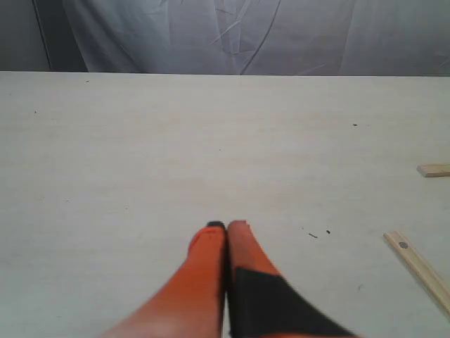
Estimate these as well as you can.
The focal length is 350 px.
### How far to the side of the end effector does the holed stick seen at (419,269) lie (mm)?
right 176 mm

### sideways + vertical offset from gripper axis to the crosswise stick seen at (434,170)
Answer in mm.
right 264 mm, down 103 mm

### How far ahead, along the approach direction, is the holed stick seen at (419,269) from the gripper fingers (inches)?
6.3 in

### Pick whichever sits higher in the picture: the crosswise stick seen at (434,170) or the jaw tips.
the crosswise stick seen at (434,170)

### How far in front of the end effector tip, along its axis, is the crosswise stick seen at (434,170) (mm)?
305 mm

